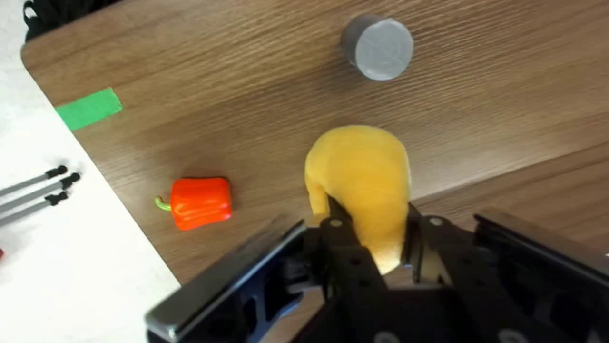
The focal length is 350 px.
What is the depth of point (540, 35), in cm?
31.8
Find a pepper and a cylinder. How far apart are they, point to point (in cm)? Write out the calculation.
Pepper: pixel (202, 202), depth ≈ 35.3 cm
Cylinder: pixel (384, 50), depth ≈ 24.9 cm
Gap across the image ≈ 19.9 cm
Depth gap = 35.3 - 24.9 = 10.4 cm
Straight-line distance = √(gap across the image² + depth gap²) = √(19.9² + 10.4²) = 22.5 cm
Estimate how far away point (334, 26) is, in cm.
30.6
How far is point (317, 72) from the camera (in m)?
0.323
